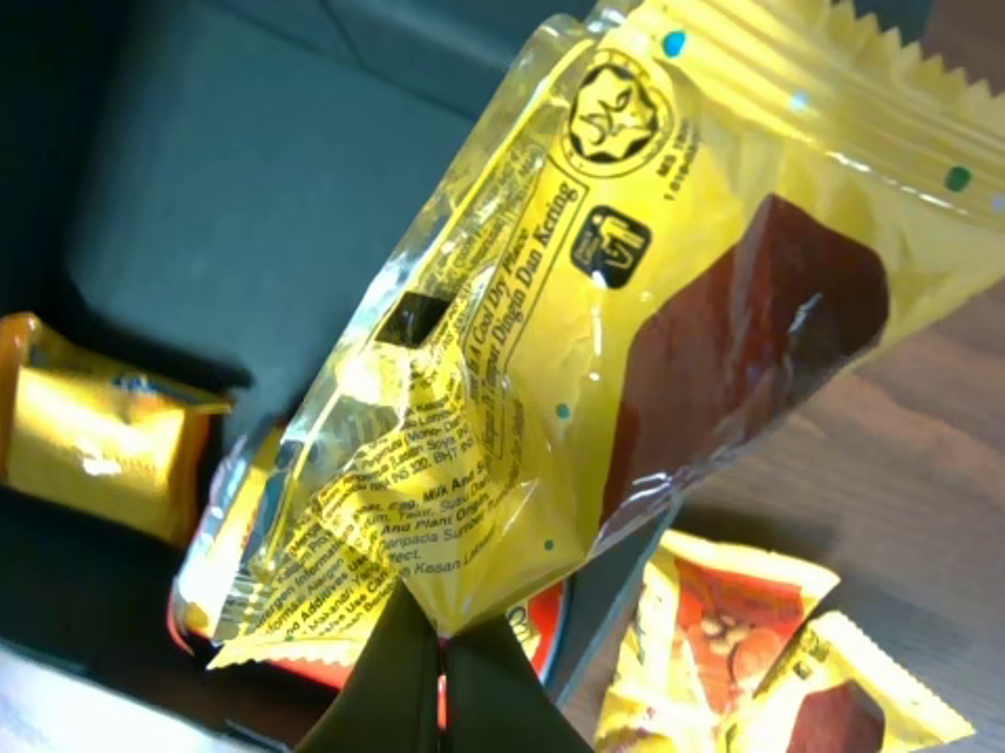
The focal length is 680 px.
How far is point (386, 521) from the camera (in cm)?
8.2
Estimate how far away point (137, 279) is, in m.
0.229
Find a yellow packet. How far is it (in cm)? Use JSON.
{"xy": [95, 427], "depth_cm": 21.5}
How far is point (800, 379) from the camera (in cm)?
7.6
